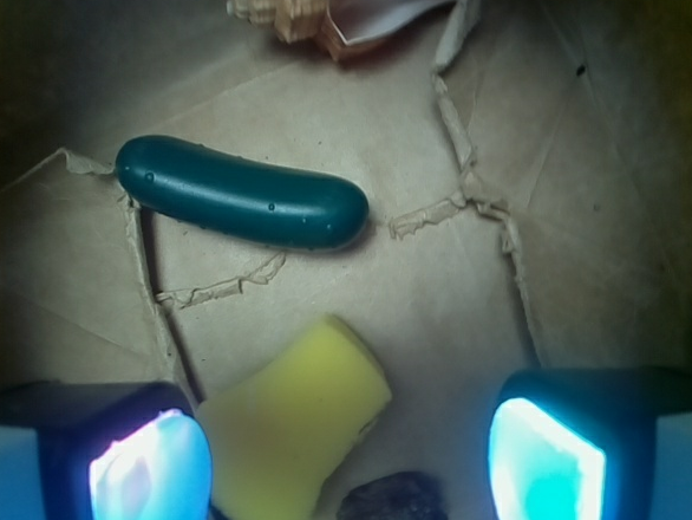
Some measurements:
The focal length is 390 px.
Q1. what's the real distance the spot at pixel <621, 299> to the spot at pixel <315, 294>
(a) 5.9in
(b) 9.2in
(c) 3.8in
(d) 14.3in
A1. c

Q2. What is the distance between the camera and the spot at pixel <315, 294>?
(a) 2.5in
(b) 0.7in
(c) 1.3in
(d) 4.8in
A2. d

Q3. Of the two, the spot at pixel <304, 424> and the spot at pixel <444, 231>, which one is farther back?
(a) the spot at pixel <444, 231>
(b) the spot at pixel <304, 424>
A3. a

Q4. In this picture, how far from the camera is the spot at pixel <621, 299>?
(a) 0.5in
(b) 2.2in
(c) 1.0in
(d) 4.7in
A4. d

